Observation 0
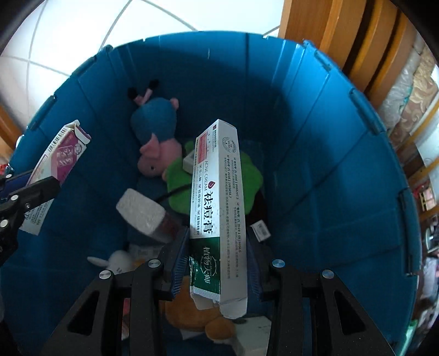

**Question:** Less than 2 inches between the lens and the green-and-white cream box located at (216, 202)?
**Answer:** nope

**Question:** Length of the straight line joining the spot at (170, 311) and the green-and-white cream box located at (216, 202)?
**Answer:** 7.2 inches

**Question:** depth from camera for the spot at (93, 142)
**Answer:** 7.4 inches

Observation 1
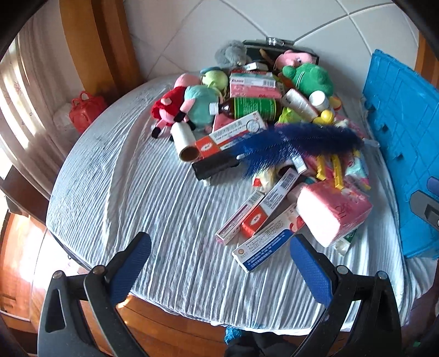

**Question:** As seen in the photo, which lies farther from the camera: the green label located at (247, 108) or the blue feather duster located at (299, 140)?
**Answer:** the green label

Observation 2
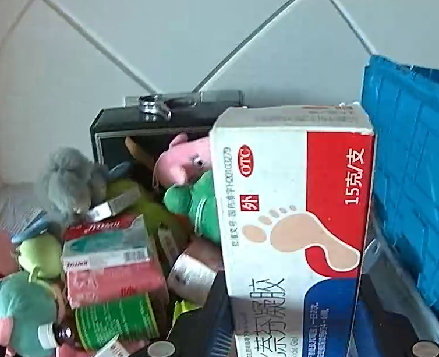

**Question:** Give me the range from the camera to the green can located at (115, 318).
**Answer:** 12.6 inches

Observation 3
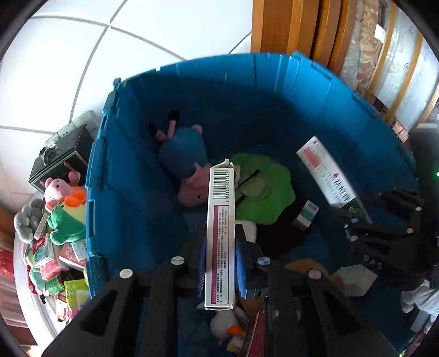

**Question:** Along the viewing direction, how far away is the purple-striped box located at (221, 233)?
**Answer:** 4.5 inches

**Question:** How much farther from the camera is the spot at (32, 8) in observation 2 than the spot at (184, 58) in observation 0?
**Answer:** 13.4 inches

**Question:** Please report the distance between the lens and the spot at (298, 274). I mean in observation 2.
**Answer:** 3.8 inches

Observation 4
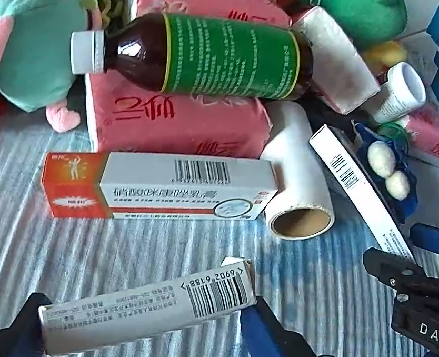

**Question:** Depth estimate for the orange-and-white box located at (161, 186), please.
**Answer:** 6.7 inches

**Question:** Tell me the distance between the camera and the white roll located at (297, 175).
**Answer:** 7.5 inches

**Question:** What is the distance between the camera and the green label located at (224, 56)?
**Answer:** 6.8 inches

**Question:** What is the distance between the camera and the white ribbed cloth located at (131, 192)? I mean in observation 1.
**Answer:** 11.4 inches

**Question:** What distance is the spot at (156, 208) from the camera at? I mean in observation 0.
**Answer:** 8.4 inches

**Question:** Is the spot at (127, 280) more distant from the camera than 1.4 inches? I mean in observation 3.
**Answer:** yep

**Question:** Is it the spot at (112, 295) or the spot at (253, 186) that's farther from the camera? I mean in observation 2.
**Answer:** the spot at (112, 295)

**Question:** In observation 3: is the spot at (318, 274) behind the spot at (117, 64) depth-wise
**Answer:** nope

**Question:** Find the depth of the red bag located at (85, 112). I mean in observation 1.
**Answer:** 19.8 inches

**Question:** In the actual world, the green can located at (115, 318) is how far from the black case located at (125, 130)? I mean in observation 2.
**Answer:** 12.2 inches

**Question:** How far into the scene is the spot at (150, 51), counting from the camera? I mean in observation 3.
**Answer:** 13.8 inches

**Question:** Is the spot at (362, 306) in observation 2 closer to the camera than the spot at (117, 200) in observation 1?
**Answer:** yep

